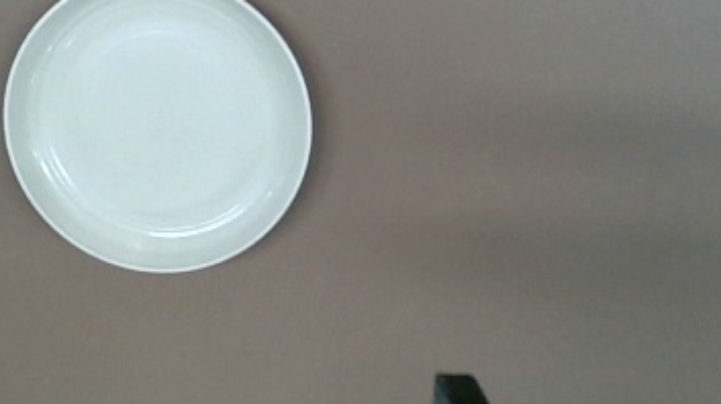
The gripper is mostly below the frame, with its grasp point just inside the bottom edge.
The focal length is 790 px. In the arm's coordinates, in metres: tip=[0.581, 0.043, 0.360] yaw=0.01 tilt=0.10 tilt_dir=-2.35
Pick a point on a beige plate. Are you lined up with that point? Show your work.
Beige plate: pixel (158, 123)
Spot straight below the gripper: (278, 93)
Gap right in the image ≈ -0.080 m
Gap up in the image ≈ -0.022 m
Image right, in the arm's axes = (cos(yaw), sin(yaw)) = (cos(0.01), sin(0.01)) = (1.000, 0.010)
Image up, in the arm's axes = (-sin(yaw), cos(yaw)) = (-0.010, 1.000)
Move = gap right × image right + gap up × image up = -0.080 × (1.000, 0.010) + (-0.022) × (-0.010, 1.000) = (-0.080, -0.023) m
Target = tip + move = (0.581, 0.043) + (-0.080, -0.023) = (0.501, 0.020) m
Length of the move = √((-0.080)² + (-0.023)²) = 0.083 m
Lined up (within 0.02 m)? 0.083 ≥ 0.02, so no
